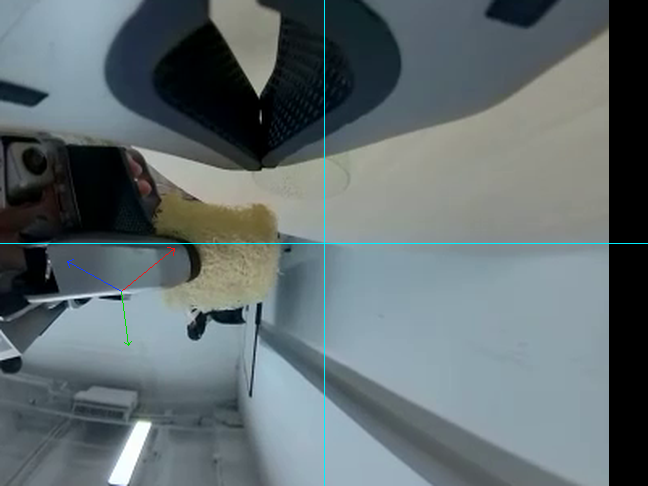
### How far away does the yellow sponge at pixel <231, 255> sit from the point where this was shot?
139 millimeters

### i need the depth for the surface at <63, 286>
92 millimeters

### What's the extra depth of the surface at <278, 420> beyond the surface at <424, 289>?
773 millimeters

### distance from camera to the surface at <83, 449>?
1621 millimeters

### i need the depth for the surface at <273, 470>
1600 millimeters

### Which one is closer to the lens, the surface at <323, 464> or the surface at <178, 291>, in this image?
the surface at <178, 291>

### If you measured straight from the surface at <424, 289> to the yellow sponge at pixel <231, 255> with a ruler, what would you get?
1019 millimeters

